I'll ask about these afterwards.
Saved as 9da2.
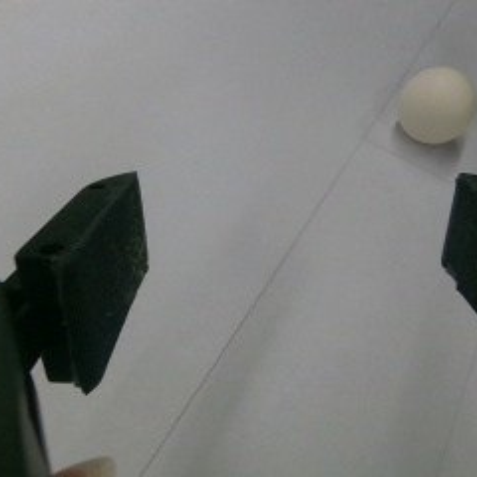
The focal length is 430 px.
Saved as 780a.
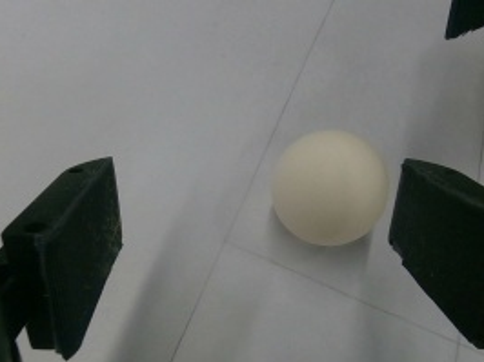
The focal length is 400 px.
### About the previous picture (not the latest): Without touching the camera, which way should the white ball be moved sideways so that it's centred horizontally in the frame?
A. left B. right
A

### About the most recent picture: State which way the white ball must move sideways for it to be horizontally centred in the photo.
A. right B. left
B

